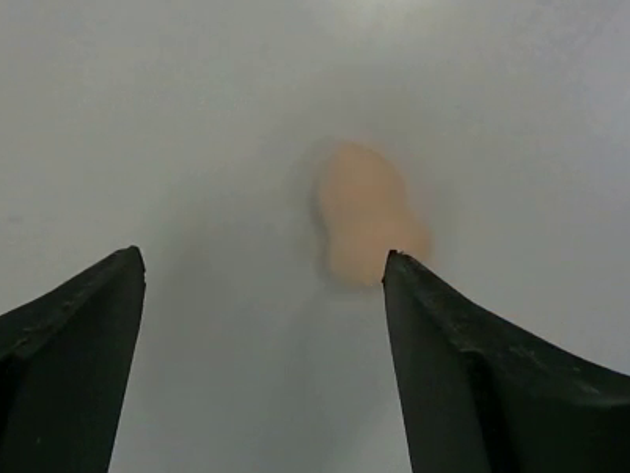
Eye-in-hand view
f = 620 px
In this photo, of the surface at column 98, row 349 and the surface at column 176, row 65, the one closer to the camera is the surface at column 98, row 349.
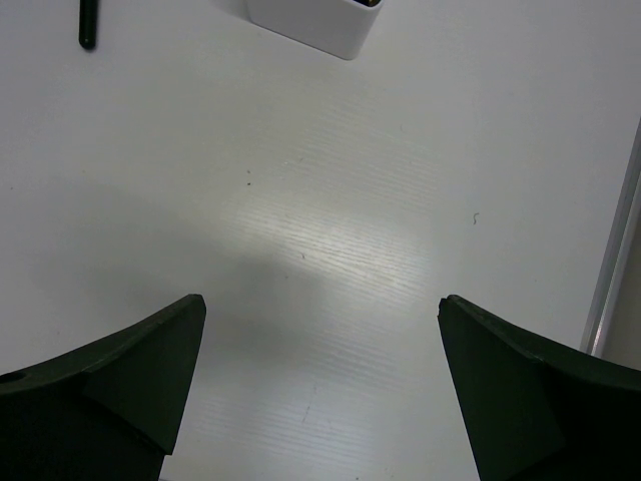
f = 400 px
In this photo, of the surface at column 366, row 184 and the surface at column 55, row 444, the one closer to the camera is the surface at column 55, row 444.
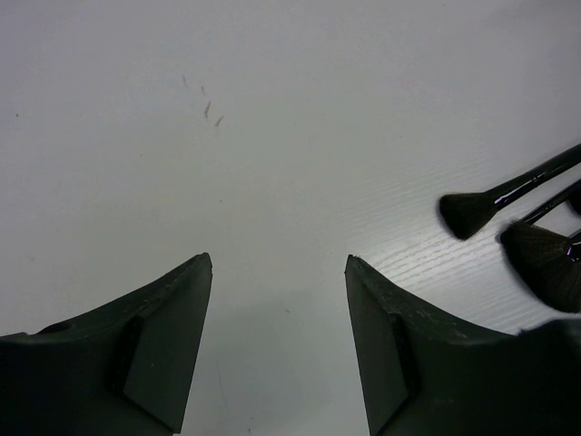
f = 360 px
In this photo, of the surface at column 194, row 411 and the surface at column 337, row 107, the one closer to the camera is the surface at column 194, row 411.
